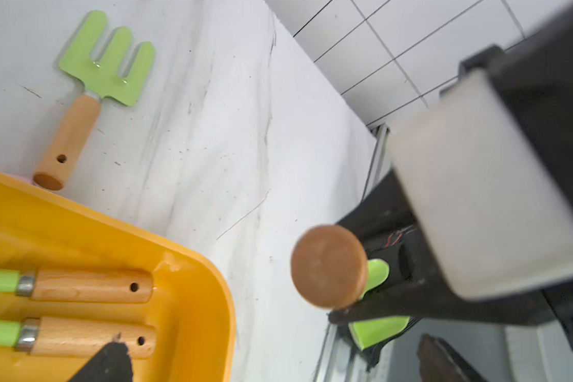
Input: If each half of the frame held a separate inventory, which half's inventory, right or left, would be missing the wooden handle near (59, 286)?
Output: right
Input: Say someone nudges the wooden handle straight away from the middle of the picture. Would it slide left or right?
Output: left
